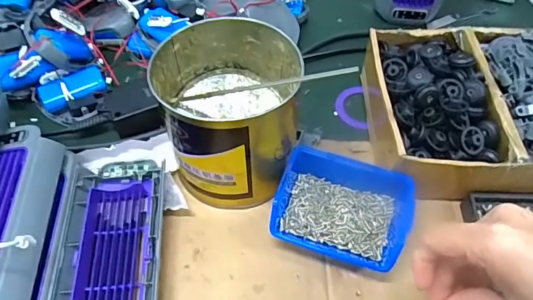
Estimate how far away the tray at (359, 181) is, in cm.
37.6
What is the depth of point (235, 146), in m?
0.332
